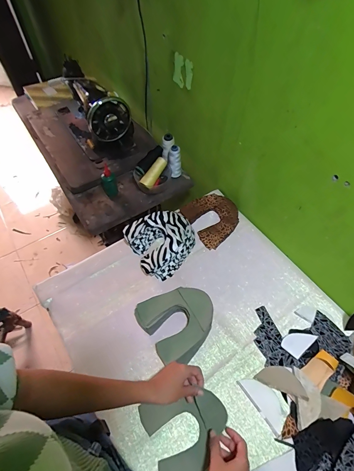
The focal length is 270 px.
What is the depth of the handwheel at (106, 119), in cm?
83.8
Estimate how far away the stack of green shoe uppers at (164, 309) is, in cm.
64.0
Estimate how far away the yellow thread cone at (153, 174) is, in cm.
87.7
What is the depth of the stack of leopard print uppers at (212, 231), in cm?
81.4
